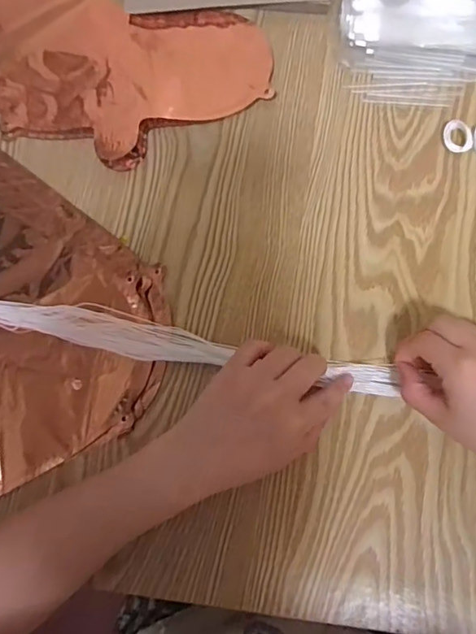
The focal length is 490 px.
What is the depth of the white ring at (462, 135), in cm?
42.8
